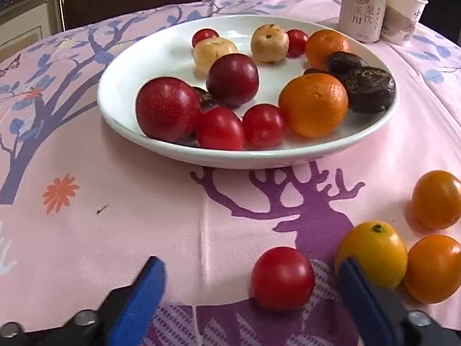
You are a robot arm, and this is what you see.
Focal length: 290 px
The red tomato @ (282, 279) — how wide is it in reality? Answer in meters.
0.028 m
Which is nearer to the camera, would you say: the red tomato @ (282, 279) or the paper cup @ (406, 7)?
the red tomato
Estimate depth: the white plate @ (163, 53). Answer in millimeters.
272 mm
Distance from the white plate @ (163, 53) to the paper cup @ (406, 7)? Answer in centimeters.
33.4 cm
